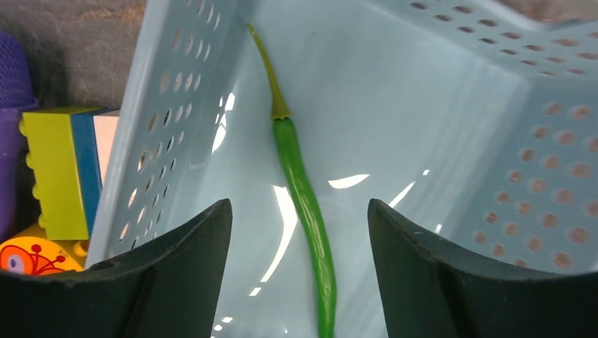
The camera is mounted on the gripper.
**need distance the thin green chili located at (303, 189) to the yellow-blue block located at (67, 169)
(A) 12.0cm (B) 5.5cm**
A

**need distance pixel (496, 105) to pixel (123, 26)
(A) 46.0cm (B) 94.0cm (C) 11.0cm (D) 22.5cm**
D

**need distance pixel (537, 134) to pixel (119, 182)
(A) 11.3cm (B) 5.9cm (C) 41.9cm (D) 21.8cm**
D

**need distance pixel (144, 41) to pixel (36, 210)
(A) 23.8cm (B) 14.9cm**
B

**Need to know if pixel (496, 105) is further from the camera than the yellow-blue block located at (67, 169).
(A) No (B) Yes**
B

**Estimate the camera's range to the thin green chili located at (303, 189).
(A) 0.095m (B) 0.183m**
B

